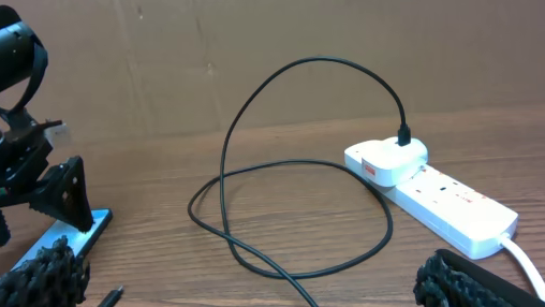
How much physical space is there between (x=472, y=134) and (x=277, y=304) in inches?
15.00

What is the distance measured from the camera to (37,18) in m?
0.588

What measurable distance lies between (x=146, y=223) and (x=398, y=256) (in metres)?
0.292

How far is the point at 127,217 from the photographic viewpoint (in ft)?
1.472

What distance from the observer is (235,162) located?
0.537 metres

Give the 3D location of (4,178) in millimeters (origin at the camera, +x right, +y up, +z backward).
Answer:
(-239, -23, -300)

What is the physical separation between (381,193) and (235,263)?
187mm

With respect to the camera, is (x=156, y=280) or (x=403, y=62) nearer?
(x=156, y=280)

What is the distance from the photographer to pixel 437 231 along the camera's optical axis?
13.64 inches

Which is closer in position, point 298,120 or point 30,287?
point 30,287

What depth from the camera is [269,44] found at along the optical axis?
1.877 ft

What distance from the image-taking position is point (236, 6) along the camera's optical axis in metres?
0.550

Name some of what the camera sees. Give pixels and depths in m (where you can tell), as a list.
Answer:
- brown cardboard wall (274, 20): 0.554 m
- socket (446, 199): 0.352 m
- cable (284, 258)

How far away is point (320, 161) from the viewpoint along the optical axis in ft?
1.645

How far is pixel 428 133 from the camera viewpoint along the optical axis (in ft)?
1.733

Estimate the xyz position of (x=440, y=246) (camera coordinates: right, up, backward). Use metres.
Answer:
(0.157, -0.087, -0.334)

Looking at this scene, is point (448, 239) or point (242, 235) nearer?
point (448, 239)

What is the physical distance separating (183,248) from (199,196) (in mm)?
96
